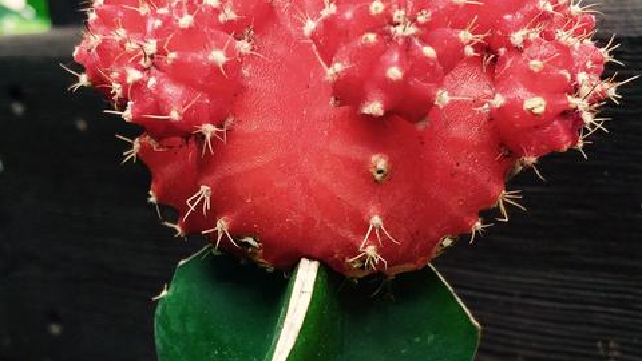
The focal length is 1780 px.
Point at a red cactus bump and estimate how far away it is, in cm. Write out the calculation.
Position in the image: (344, 100)
Endpoints: (79, 80), (613, 92)
Size in pixels = √((613 − 79)² + (92 − 80)²) = 534 px
True size ≈ 5.1 cm
Depth = focal length × true size ÷ size in pixels = 1780 × 5.1 ÷ 534 = 17.0 cm
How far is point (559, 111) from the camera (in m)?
0.170
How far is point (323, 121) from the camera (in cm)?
17.0
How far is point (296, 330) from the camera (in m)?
0.169
